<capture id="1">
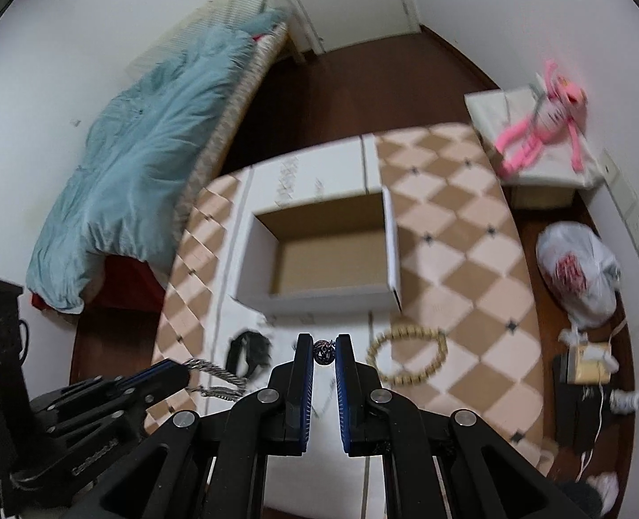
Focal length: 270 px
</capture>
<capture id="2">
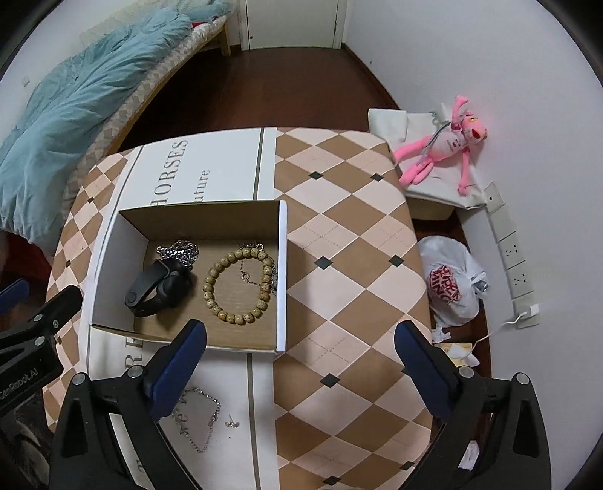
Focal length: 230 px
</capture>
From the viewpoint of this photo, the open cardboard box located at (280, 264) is 16.6 cm away.
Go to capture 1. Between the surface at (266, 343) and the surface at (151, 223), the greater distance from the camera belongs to the surface at (151, 223).
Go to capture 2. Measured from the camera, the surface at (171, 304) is 21.2 cm away.
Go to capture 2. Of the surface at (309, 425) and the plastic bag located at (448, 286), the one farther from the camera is the plastic bag located at (448, 286).
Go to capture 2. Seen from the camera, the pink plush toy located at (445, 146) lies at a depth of 57.7 cm.
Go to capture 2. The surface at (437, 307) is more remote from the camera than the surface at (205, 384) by 40.1 cm.
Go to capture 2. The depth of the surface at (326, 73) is 126.8 cm.
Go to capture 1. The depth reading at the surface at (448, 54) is 131.4 cm.
